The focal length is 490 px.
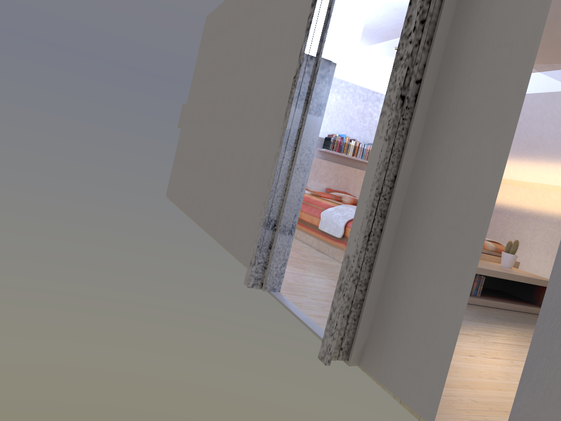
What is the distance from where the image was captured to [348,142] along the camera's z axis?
7176 mm

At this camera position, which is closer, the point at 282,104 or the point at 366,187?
the point at 366,187

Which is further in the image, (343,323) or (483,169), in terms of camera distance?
(343,323)

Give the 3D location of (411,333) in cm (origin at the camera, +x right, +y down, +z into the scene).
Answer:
(46, 43, 169)

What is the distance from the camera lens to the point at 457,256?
157cm

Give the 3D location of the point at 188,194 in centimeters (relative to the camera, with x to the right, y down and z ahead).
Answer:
(-101, -18, 530)

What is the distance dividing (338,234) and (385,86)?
12.9 feet

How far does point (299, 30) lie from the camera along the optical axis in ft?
10.5

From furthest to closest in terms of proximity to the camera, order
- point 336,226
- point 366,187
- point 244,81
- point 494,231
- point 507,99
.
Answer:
point 494,231 > point 336,226 > point 244,81 > point 366,187 > point 507,99

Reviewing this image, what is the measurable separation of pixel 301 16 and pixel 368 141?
4.47 meters

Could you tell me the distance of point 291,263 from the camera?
3.75 m

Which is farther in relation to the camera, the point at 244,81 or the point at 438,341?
the point at 244,81

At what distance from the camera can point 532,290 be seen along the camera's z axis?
4445 millimetres

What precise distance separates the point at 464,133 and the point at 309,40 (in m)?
1.25

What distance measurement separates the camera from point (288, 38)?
11.1 feet

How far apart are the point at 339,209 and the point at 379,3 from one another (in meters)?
1.93

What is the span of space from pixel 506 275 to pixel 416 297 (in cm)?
267

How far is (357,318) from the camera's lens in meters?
1.92

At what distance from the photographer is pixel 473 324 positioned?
3178 mm

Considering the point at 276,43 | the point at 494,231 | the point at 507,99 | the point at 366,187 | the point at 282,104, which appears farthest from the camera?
the point at 494,231

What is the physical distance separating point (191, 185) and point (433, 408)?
4.07 metres

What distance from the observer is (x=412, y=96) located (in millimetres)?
1847

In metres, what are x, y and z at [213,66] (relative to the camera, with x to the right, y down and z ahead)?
(-0.73, -1.58, 5.35)
